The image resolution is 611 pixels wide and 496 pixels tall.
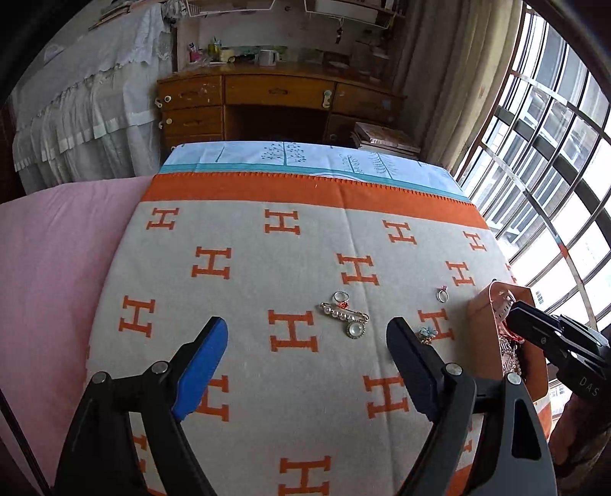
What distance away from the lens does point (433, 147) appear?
0.713 m

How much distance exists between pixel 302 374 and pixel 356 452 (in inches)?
3.83

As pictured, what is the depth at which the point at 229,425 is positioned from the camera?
0.534ft

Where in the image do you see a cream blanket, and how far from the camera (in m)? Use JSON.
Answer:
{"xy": [290, 267], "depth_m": 0.271}

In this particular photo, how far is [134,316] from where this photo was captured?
206 millimetres

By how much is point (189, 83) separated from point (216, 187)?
888 millimetres

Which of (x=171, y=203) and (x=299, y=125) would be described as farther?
(x=299, y=125)

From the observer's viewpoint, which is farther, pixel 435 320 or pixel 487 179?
pixel 487 179

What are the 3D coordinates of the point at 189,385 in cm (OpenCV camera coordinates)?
(-4.1, 4.6, 6.9)

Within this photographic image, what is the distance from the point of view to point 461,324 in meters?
0.250

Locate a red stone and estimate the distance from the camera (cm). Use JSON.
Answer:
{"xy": [341, 297], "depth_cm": 25.6}

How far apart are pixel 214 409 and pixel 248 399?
0.034 metres

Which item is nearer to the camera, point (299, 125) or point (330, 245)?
point (330, 245)

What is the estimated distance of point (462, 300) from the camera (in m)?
0.272

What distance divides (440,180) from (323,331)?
1.540 feet

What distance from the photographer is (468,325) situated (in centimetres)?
25.0

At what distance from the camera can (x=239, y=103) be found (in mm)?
880

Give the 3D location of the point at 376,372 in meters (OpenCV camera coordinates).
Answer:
(0.073, 0.115, 0.209)

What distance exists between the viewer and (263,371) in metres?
0.199
